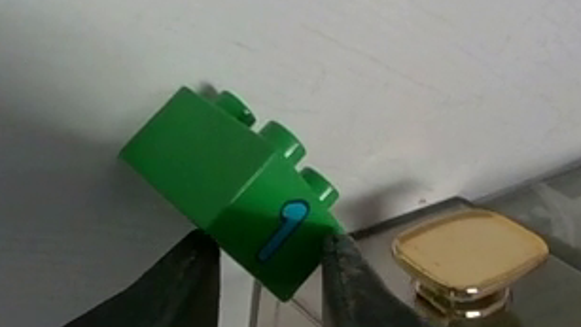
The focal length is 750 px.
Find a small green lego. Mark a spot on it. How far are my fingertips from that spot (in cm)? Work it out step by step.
Where the fingertips would meet: pixel (267, 249), depth ≈ 14.9 cm
Small green lego: pixel (226, 176), depth ≈ 13.2 cm
Forward = object depth − fingertip depth = 13.2 − 14.9 = -1.7 cm
Right of the fingertips ≈ -0.7 cm
Down from the fingertips ≈ -1.5 cm
Distance = √(forward² + right² + down²) = √((-1.7)² + (-0.7)² + (-1.5)²) = 2.4 cm
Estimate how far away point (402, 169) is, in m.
0.207
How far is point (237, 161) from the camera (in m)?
0.132
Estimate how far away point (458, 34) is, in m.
0.197
